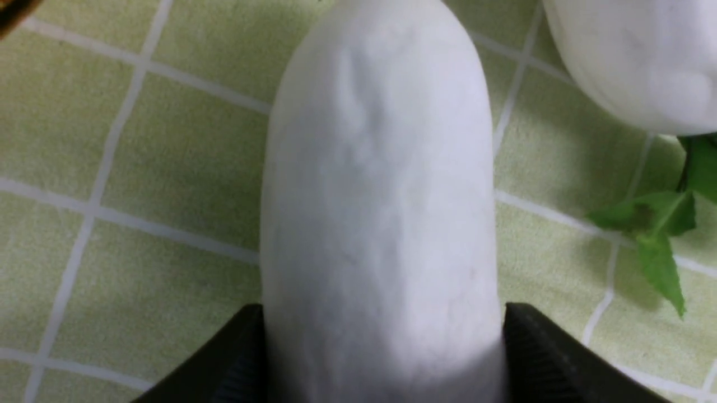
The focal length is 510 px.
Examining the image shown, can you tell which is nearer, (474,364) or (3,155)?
(474,364)

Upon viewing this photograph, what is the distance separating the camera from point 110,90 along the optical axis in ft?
0.423

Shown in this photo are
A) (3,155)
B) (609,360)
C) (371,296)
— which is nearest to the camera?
(371,296)

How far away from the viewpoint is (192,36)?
0.434ft

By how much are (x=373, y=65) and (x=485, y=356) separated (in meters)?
0.058

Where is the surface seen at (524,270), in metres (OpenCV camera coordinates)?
(0.047, 0.018, 0.154)

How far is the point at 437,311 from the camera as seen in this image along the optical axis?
0.092 m

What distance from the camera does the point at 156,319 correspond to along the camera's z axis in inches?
5.27

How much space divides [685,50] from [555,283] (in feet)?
0.242

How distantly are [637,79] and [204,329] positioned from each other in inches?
4.95

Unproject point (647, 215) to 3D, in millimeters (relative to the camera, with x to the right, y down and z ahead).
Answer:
(79, 1, 144)

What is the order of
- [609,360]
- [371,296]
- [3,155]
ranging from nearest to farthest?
1. [371,296]
2. [3,155]
3. [609,360]

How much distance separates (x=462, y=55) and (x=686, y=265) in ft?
0.379

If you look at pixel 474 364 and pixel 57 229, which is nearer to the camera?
pixel 474 364

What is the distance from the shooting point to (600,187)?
0.518 ft

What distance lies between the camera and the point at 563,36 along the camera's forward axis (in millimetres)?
135

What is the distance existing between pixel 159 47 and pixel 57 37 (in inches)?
0.94

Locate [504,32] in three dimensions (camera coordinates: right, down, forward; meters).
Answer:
(0.040, -0.052, 0.149)

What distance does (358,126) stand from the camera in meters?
0.092

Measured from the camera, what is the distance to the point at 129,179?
0.429 ft

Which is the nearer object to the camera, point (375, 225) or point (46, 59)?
point (375, 225)

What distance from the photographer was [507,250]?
153mm

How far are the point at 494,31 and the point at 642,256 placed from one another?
81 mm
